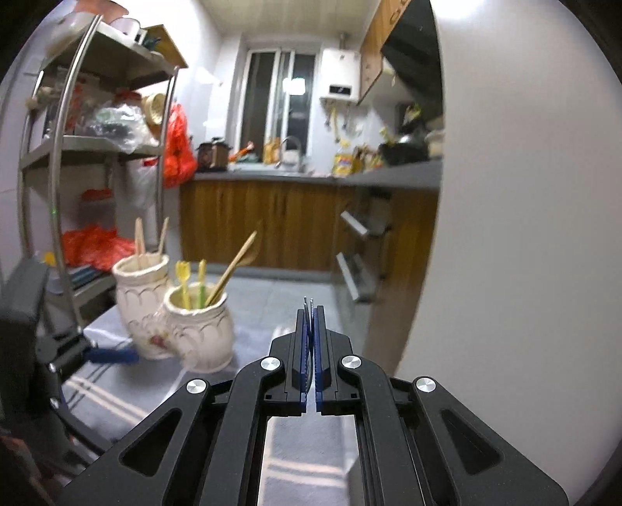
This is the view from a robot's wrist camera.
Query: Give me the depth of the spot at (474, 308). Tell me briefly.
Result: About 0.122 m from the camera.
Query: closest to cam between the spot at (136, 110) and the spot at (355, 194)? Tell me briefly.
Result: The spot at (136, 110) is closest.
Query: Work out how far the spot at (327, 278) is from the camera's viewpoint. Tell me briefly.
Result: I'd say 1.800 m.
